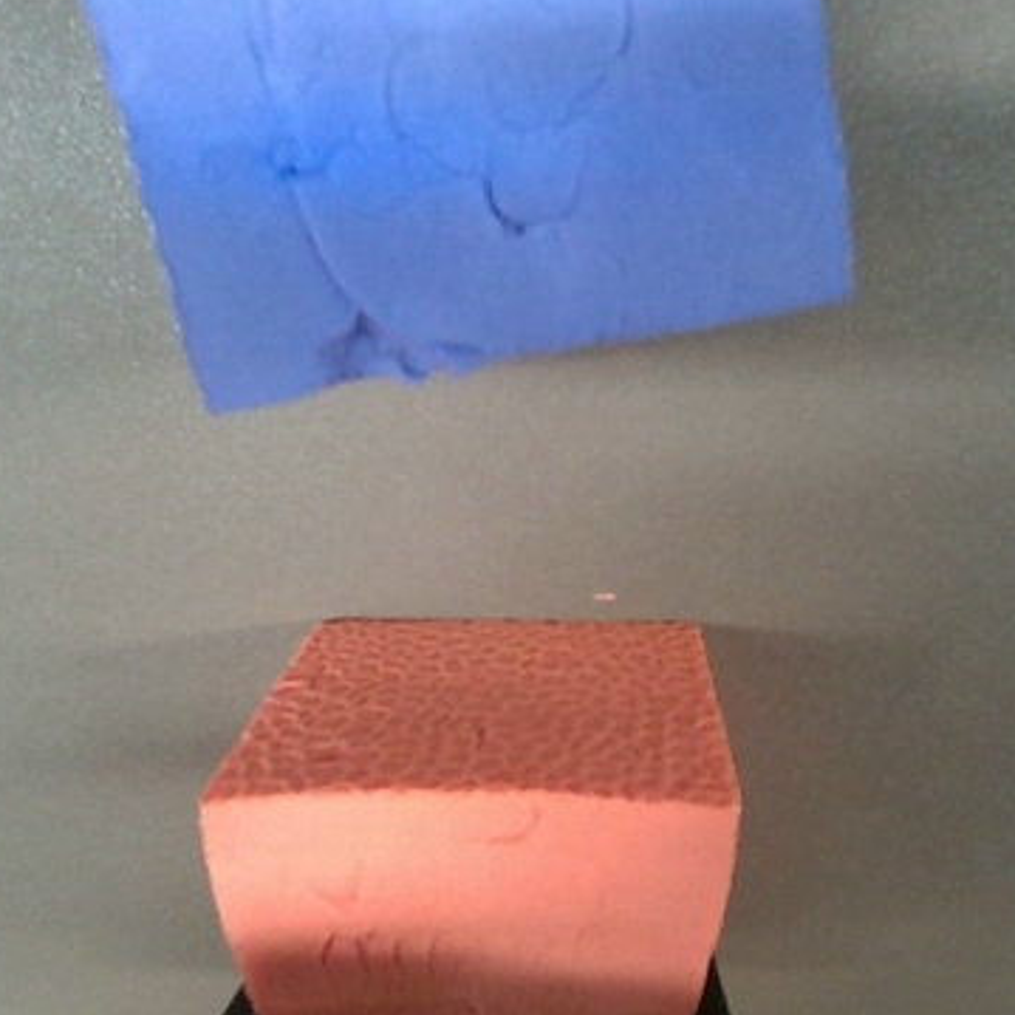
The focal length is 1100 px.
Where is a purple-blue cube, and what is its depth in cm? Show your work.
Pixel: (493, 142)
Endpoints: (136, 173), (829, 84)
Size in pixels = √((829 − 136)² + (173 − 84)²) = 699 px
Actual size ≈ 6.0 cm
Distance = focal length × actual size ÷ size in pixels = 1100 × 6.0 ÷ 699 = 9.4 cm
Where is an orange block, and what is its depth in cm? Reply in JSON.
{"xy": [470, 866], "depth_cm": 12.2}
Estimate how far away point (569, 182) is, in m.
0.094
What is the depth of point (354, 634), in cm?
16.8
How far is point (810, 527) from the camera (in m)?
0.164
